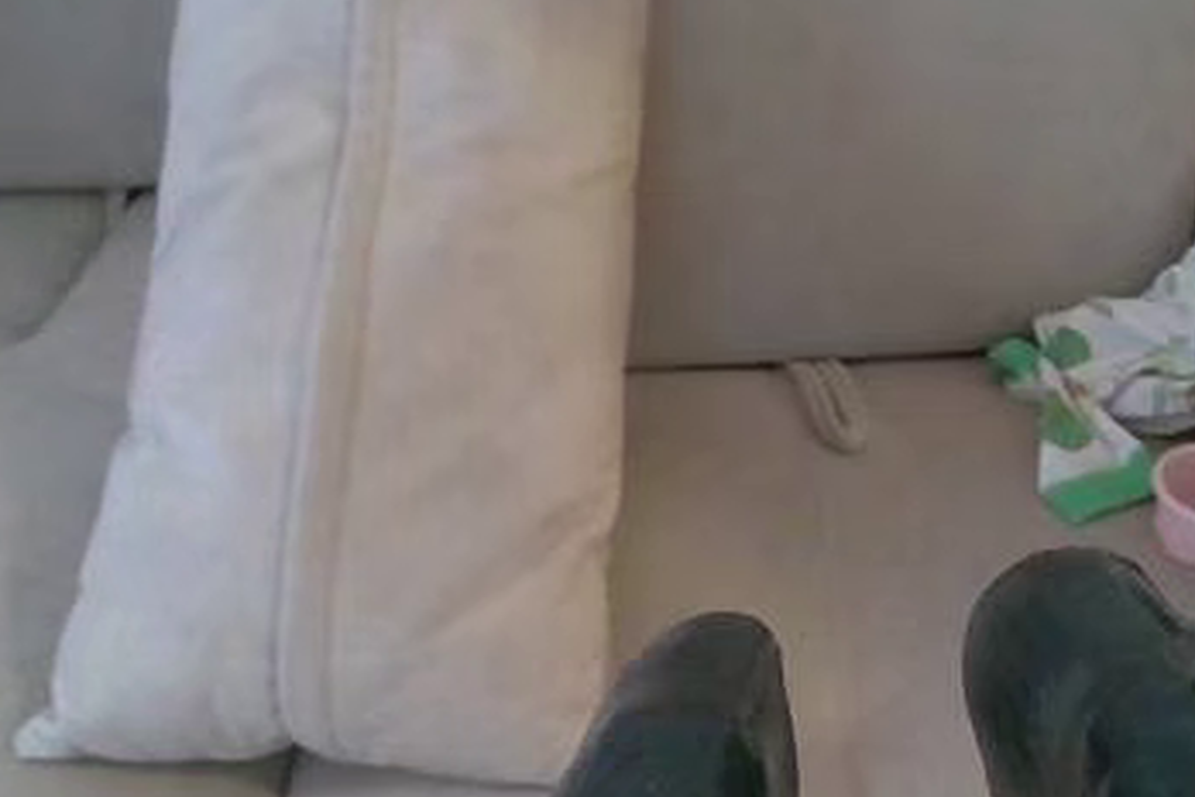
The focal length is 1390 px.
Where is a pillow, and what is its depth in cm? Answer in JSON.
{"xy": [365, 468], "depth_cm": 63.5}
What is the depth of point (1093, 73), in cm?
88.7
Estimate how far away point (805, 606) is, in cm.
75.4
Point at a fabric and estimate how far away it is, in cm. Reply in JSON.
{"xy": [1152, 365], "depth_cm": 86.5}
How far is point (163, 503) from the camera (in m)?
0.65
